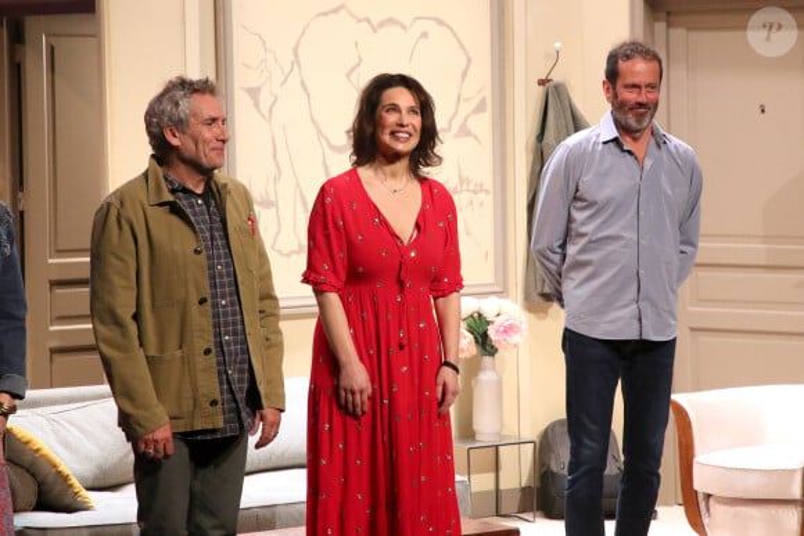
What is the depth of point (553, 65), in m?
9.310
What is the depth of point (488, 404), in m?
9.043
